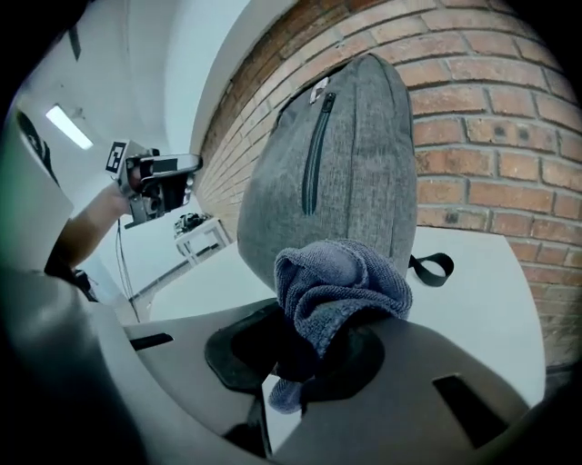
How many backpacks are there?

Just one backpack.

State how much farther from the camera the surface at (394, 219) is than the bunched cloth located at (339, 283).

2.1 cm

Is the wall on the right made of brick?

Yes, it's brick.

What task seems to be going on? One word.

Grasping

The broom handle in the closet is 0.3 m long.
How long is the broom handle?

The broom handle is 0.3 m long.

